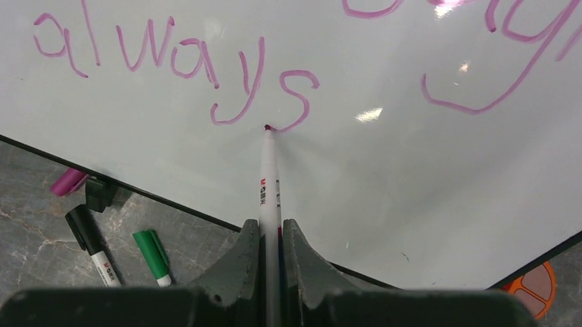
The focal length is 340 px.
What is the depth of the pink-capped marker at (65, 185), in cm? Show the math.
Real size ≈ 2.6 cm
Opposite edges: (56, 195), (80, 171)
Apparent size = √((80 - 56)² + (195 - 171)²) = 34 px
Distance from the camera = focal length · real size / apparent size = 340 · 2.6 / 34 = 26.0 cm
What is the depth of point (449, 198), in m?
0.191
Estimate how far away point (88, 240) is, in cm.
26.4
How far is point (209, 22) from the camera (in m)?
0.161
